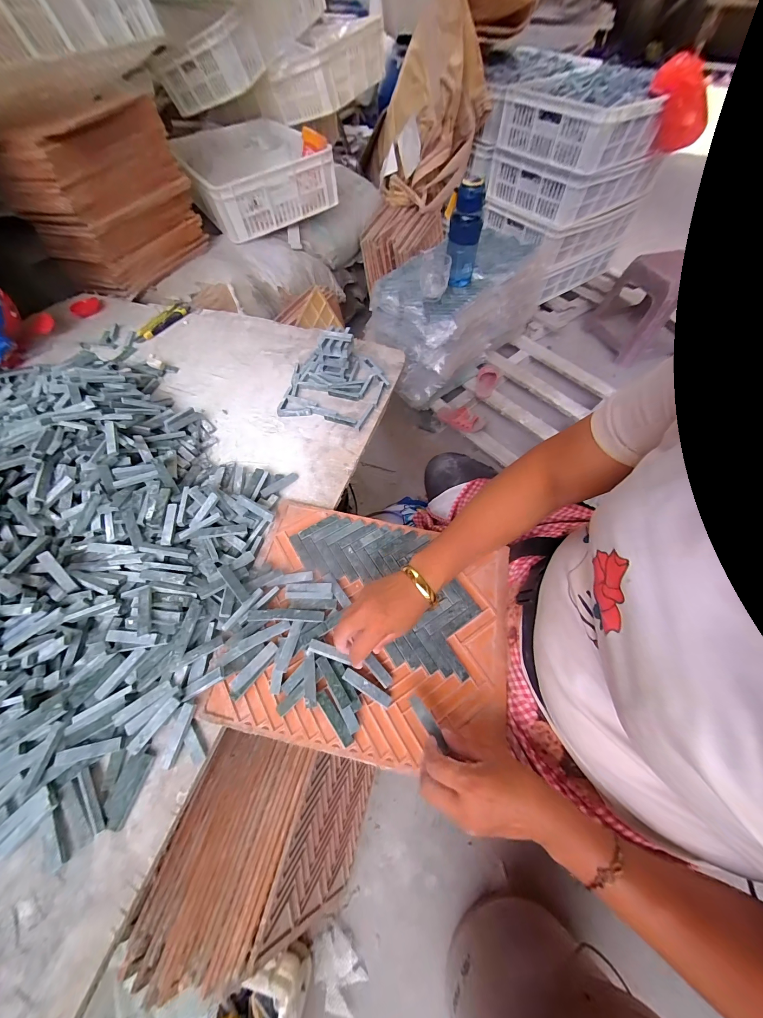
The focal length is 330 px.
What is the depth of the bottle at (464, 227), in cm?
87.7
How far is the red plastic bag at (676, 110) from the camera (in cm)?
94.1
